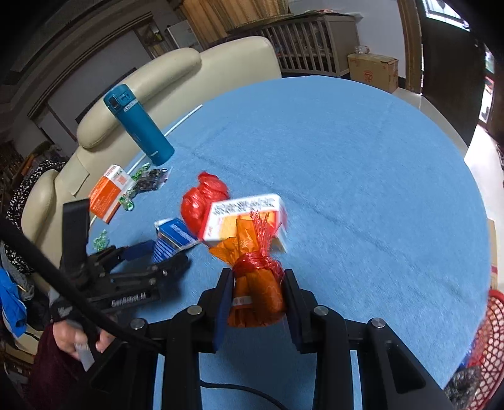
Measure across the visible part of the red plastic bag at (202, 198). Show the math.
Physical span ≈ 6.8 cm
Endpoints: (184, 220), (219, 179)
Span in pixels = √((219 − 184)² + (220 − 179)²) = 54 px
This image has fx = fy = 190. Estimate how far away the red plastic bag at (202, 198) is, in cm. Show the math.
Distance = focal length × physical span ÷ span in pixels = 190 × 6.8 ÷ 54 = 23.9 cm
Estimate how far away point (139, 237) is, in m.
0.306
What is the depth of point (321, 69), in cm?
142.3
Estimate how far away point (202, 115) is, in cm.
51.1
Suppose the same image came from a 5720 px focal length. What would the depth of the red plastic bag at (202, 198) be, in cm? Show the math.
Distance = focal length × physical span ÷ span in pixels = 5720 × 6.8 ÷ 54 = 720.3 cm
